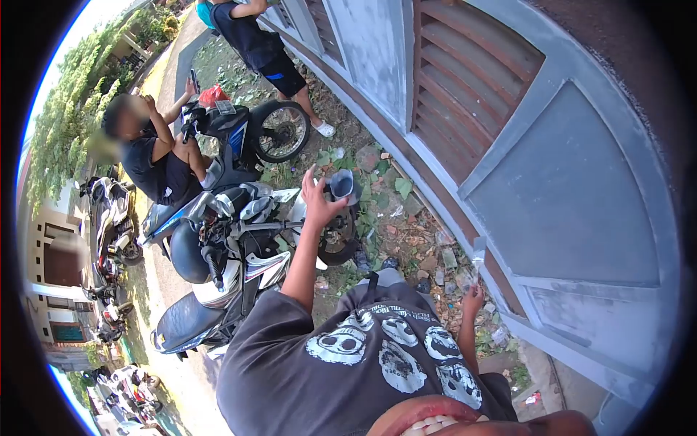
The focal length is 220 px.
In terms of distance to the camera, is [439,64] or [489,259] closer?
[439,64]

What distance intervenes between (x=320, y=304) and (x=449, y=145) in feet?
4.558

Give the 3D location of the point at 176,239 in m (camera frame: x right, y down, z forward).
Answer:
(-0.684, 0.089, 0.630)

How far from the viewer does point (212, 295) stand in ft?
2.821

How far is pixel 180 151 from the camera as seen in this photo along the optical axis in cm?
93.9

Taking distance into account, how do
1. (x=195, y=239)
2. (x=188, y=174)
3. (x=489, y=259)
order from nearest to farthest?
1. (x=195, y=239)
2. (x=489, y=259)
3. (x=188, y=174)

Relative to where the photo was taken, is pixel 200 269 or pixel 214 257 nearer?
pixel 214 257

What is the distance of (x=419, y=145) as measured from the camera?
103.7 cm

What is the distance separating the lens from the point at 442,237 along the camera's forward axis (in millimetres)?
1396

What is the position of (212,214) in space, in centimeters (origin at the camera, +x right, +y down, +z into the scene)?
(-51.9, -0.7, 66.9)

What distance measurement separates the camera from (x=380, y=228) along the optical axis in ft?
5.202

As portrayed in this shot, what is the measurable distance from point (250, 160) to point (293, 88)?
0.608m

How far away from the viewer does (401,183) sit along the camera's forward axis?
146.1cm

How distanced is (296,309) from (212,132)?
1.251m

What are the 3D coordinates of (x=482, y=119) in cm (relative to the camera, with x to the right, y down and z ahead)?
(35.2, -27.3, 52.0)

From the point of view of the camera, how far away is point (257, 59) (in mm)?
1005

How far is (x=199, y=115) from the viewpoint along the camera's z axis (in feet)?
3.203

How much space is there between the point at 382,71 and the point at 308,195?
632mm

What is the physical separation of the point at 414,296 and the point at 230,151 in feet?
4.987

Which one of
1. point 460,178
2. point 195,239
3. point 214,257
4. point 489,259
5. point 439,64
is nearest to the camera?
point 439,64

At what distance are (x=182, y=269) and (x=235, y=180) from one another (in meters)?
0.991

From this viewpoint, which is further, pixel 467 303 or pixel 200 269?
pixel 200 269

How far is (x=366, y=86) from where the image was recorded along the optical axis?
105.8 centimetres
